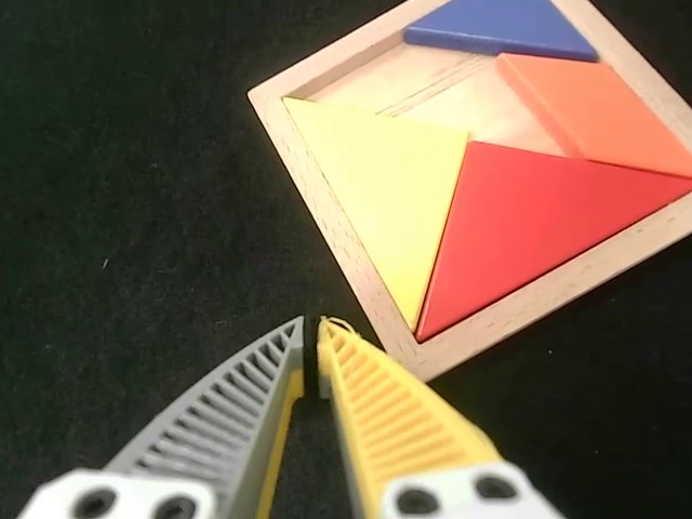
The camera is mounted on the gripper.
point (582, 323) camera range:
0.15 meters
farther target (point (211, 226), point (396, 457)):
Point (211, 226)
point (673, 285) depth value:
0.15 meters
